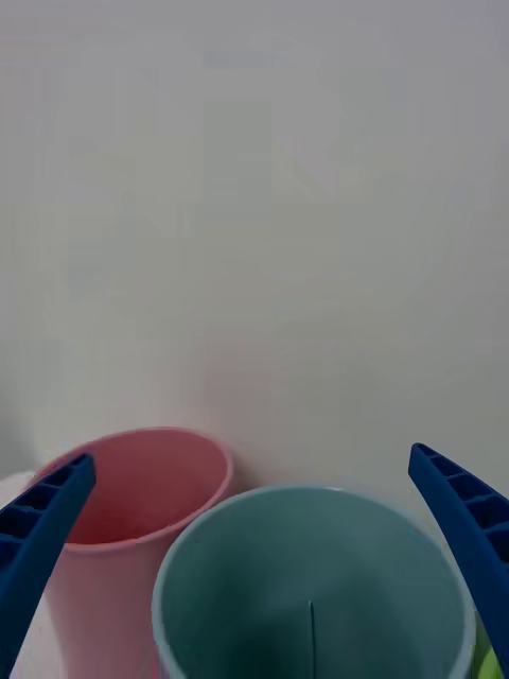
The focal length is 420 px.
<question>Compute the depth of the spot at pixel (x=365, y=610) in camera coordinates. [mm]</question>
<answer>286</answer>
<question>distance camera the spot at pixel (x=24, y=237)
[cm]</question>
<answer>56.7</answer>
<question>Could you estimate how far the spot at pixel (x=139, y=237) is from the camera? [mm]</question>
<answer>408</answer>
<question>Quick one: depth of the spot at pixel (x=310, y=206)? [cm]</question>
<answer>28.3</answer>
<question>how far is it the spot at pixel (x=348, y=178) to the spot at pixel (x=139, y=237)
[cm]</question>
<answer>22.4</answer>
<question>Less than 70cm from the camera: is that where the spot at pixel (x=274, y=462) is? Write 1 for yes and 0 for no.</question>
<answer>1</answer>
